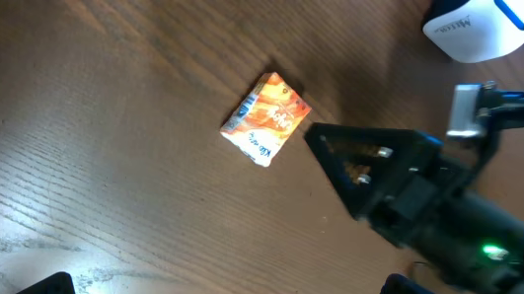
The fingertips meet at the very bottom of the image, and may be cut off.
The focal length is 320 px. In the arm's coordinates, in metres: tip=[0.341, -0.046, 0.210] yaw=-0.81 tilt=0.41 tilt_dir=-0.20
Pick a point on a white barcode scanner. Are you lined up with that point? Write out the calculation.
White barcode scanner: at (478, 29)
Where the gripper would land: (144, 164)
Gap right in the image ≈ 0.326 m
Gap up in the image ≈ 0.133 m
Image right, in the arm's axes = (cos(yaw), sin(yaw)) = (cos(-0.81), sin(-0.81)) = (0.689, -0.724)
Image up, in the arm's axes = (-sin(yaw), cos(yaw)) = (0.724, 0.689)
Move = gap right × image right + gap up × image up = 0.326 × (0.689, -0.724) + 0.133 × (0.724, 0.689) = (0.321, -0.144) m
Target = tip + move = (0.341, -0.046) + (0.321, -0.144) = (0.662, -0.190) m
Length of the move = √(0.321² + (-0.144)²) = 0.352 m
Lined up (within 0.02 m)? 0.352 ≥ 0.02, so no
